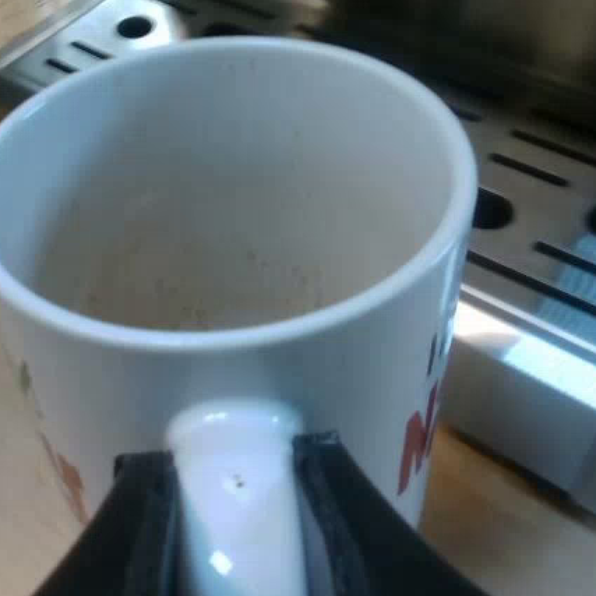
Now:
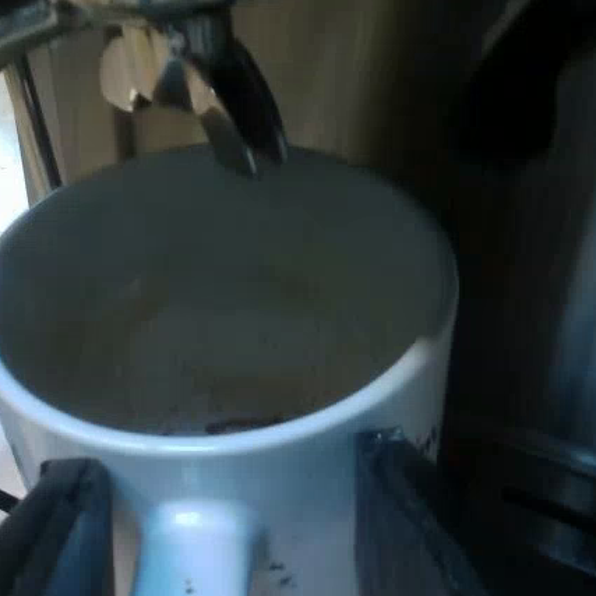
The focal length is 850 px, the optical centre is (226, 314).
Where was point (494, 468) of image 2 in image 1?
[418, 67]
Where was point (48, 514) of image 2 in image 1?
on the gripper
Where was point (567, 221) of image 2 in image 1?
out of view
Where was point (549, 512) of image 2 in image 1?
[442, 89]
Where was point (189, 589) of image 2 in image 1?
moved
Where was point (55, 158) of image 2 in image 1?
out of view
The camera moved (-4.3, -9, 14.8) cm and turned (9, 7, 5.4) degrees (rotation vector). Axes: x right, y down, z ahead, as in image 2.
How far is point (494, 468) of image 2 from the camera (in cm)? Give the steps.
Same point in image 1: (418, 67)
Lens distortion: small
With the camera's turn undone = (418, 67) rotated by (-9, -7, -5.4) degrees = (290, 198)
Disparity in y = 198 - 468 = -270 px
Pixels from centre = 198 - 314 = -116 px
Depth = (focal length * move down - pixels from centre * move ahead) / disparity = (850 * (-9) - (-116) * 14.8) / (-270) = (-7650 - (-1716.8)) / (-270) = -5933.2 / (-270) = 22.0 cm
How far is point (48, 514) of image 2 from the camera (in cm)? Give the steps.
Same point in image 1: it moves with the camera, so can't triangulate
Depth ~ 9.9 cm
